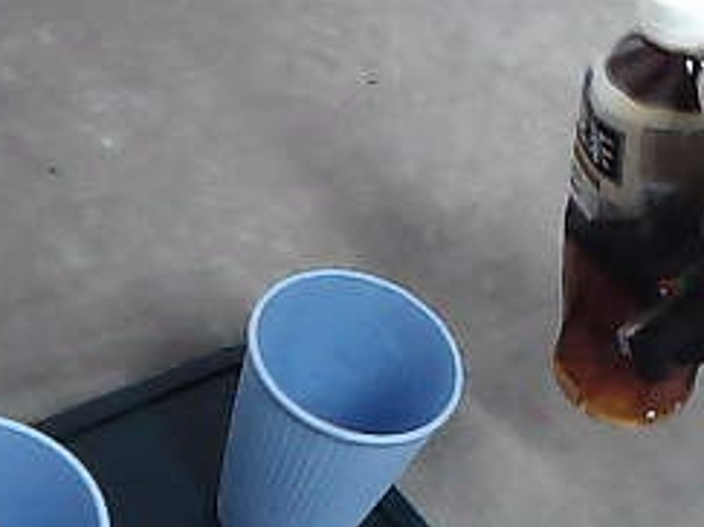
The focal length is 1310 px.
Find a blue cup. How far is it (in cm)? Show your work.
Position in the image: (352, 374)
Opposite edges: (221, 520), (407, 294)
Size in the image = sqrt((407 - 221)^2 + (520 - 294)^2) = 293 px
True size: about 12.2 cm
Distance from the camera = focal length * true size / size in the image = 1310 * 12.2 / 293 = 54.5 cm
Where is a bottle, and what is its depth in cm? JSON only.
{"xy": [650, 166], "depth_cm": 50.5}
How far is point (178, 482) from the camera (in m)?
0.564
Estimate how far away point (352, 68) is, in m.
0.847
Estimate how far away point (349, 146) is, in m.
0.788
